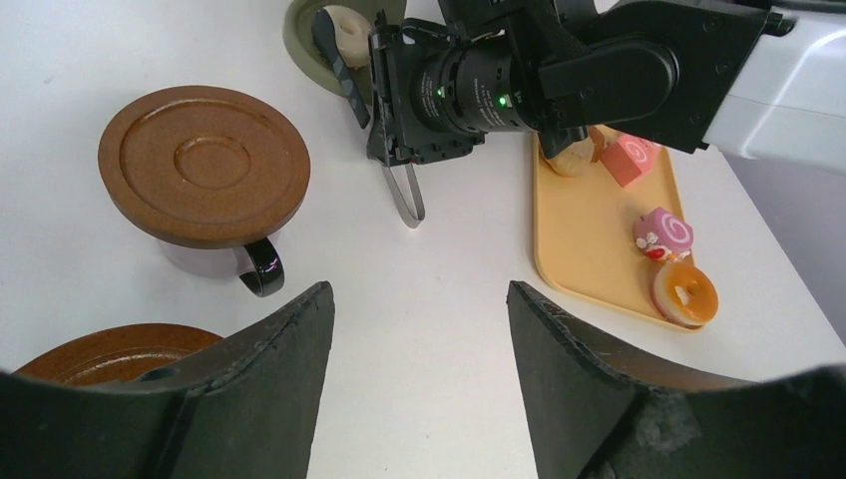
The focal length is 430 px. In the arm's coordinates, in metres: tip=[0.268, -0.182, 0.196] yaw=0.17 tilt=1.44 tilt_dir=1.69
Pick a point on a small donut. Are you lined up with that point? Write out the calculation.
Small donut: pixel (685, 299)
Where the gripper would land, going straight down: (319, 398)
Gap right in the picture ≈ 0.356 m
Gap up in the picture ≈ 0.116 m
Picture right, in the arm's axes = (cos(yaw), sin(yaw)) = (cos(0.17), sin(0.17)) = (0.986, 0.169)
Picture up, in the arm's axes = (-sin(yaw), cos(yaw)) = (-0.169, 0.986)
Move = gap right × picture right + gap up × picture up = 0.356 × (0.986, 0.169) + 0.116 × (-0.169, 0.986) = (0.331, 0.175) m
New position = tip + move = (0.268, -0.182) + (0.331, 0.175) = (0.599, -0.007) m
Distance to move = √(0.331² + 0.175²) = 0.374 m
Lined up (within 0.02 m)? 0.374 ≥ 0.02, so no
